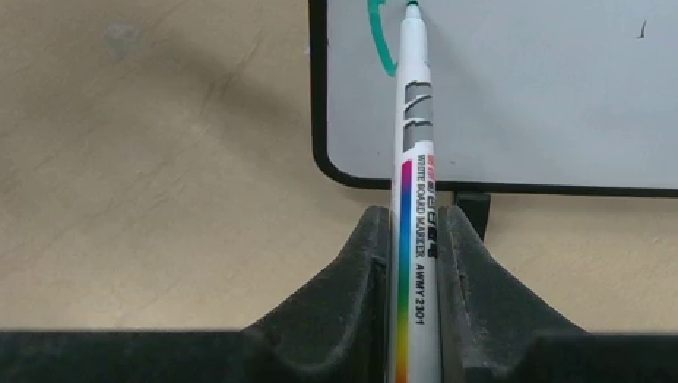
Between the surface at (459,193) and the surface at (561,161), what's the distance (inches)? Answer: 1.7 inches
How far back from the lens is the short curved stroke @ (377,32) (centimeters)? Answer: 20.5 centimeters
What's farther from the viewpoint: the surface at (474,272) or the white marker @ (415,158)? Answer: the white marker @ (415,158)
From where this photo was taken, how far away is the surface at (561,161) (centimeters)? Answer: 24.3 centimeters
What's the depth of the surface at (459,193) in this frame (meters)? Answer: 0.260 meters
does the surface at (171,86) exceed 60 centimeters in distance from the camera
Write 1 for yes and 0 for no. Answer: 0
